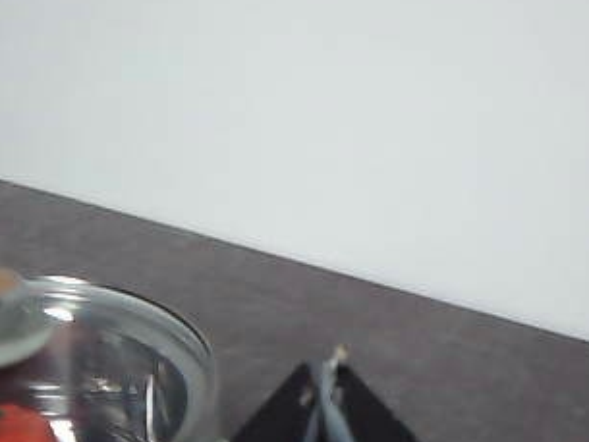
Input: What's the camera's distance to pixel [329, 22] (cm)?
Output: The camera sees pixel [329, 22] at a depth of 85.0 cm.
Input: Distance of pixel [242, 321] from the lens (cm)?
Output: Along the camera's viewing axis, pixel [242, 321] is 81.5 cm out.
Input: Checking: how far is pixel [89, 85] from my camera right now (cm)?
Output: In camera coordinates, pixel [89, 85] has a depth of 101.3 cm.
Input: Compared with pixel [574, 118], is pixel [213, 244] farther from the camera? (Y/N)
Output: Y.
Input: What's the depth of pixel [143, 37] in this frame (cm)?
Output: From where the picture was taken, pixel [143, 37] is about 95.7 cm away.
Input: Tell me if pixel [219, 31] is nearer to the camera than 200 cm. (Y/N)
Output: Y.
